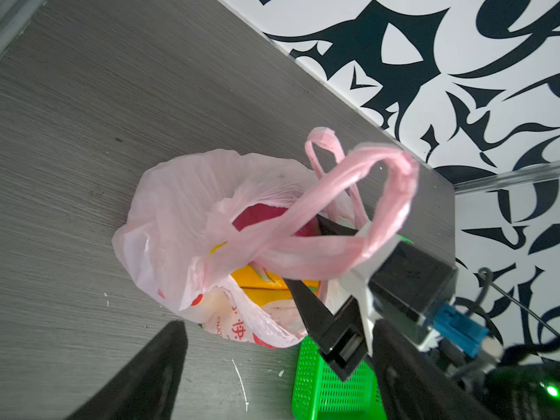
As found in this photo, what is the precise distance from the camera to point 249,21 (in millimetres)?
510

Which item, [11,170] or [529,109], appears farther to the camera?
[529,109]

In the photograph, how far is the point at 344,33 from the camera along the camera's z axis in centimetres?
49.8

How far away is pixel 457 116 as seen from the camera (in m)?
0.626

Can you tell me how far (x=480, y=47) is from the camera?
1.529ft

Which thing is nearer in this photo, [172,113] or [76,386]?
[76,386]

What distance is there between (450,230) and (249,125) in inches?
29.57

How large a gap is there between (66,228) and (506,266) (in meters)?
1.055

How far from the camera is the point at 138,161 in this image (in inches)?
13.75

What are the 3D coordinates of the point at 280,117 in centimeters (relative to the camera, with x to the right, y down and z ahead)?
(0.1, -18.7, 49.7)

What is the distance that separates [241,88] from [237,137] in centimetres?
9.8

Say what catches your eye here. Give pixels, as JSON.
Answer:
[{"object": "magenta dragon fruit", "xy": [259, 214]}, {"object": "yellow banana", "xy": [259, 280]}]

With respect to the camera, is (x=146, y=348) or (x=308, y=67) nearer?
(x=146, y=348)

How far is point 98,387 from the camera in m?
0.296

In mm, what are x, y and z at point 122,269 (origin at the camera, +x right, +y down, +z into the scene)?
(-218, 77, 323)

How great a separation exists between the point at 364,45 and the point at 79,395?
0.733 meters

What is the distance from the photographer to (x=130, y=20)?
0.366m

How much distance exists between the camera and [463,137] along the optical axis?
68.6cm
